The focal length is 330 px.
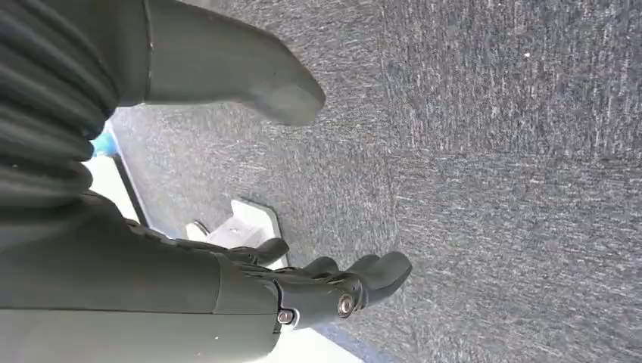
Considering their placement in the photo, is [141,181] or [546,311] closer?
[546,311]

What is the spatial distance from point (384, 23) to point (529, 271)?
62.9 cm

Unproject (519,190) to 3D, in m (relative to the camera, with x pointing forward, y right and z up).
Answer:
(0.653, 0.398, -0.014)

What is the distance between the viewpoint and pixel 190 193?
6.803ft

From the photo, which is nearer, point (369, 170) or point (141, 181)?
point (369, 170)

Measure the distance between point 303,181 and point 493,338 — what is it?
2.405ft

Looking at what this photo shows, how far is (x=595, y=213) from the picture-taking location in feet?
1.886

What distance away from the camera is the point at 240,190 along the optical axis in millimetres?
1550

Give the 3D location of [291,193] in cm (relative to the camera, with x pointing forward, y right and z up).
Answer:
(125.7, -11.6, -3.9)

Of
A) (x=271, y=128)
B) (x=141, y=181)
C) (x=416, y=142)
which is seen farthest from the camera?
(x=141, y=181)

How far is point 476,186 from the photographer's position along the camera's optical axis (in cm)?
71.5

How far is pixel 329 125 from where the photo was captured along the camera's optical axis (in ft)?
3.196

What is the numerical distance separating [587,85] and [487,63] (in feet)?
0.532

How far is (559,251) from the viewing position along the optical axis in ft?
2.111

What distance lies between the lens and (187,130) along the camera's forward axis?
1753 millimetres

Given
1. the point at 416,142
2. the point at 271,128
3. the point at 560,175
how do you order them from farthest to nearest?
1. the point at 271,128
2. the point at 416,142
3. the point at 560,175

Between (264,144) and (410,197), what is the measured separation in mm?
636

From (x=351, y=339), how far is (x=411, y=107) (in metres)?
1.026

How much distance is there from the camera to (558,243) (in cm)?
63.8

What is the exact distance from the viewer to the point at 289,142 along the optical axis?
1.146 meters

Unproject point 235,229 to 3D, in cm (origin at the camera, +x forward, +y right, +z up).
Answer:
(143.1, -37.8, -20.0)

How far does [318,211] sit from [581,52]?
84.2 cm
